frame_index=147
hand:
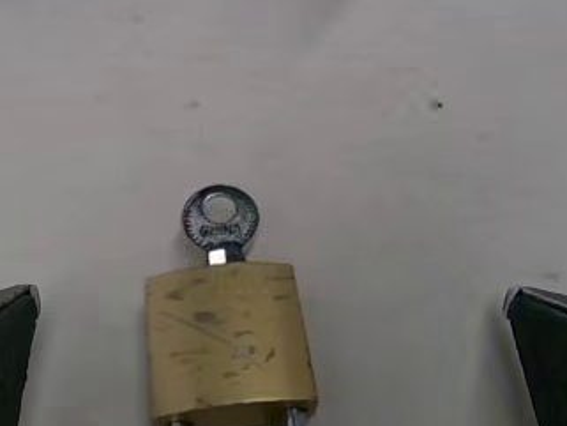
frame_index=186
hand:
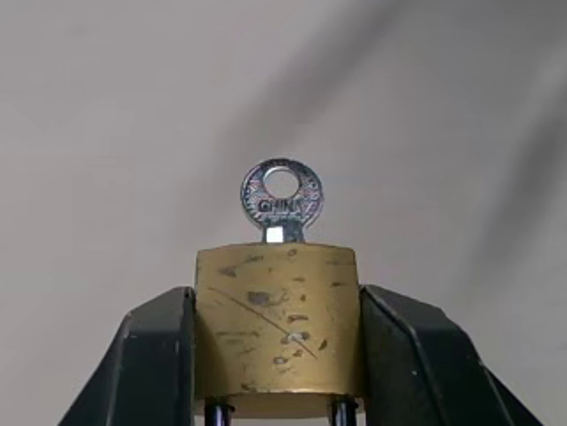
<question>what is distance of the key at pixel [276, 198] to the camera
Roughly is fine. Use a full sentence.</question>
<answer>Measured from the camera, the key at pixel [276, 198] is 107 mm away.</answer>
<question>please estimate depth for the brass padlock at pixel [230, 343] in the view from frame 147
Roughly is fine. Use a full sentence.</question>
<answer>The camera sees the brass padlock at pixel [230, 343] in the view from frame 147 at a depth of 93 mm.</answer>
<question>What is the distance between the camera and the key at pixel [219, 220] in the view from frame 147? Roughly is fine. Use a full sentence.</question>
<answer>The key at pixel [219, 220] in the view from frame 147 is at a depth of 111 mm.</answer>
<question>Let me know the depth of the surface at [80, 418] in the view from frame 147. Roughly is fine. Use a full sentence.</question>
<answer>The surface at [80, 418] in the view from frame 147 appears at a camera distance of 94 mm.</answer>
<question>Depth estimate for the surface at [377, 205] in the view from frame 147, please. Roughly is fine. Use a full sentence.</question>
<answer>Measured from the camera, the surface at [377, 205] in the view from frame 147 is 118 mm away.</answer>
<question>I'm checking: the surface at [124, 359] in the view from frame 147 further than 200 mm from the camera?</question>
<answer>no</answer>
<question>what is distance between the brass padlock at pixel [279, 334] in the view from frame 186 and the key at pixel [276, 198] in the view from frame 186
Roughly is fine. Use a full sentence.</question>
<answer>The direct distance between the brass padlock at pixel [279, 334] in the view from frame 186 and the key at pixel [276, 198] in the view from frame 186 works out to 26 mm.</answer>
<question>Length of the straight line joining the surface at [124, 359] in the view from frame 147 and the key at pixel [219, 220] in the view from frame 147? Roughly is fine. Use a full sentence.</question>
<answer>The direct distance between the surface at [124, 359] in the view from frame 147 and the key at pixel [219, 220] in the view from frame 147 works out to 27 mm.</answer>
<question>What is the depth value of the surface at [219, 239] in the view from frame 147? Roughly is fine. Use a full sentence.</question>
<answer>The camera is separated from the surface at [219, 239] in the view from frame 147 by 108 mm.</answer>
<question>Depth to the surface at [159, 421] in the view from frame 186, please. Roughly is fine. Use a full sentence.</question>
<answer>As far as I can tell, the surface at [159, 421] in the view from frame 186 is 65 mm from the camera.</answer>
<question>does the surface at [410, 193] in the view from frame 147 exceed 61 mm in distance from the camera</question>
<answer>yes</answer>
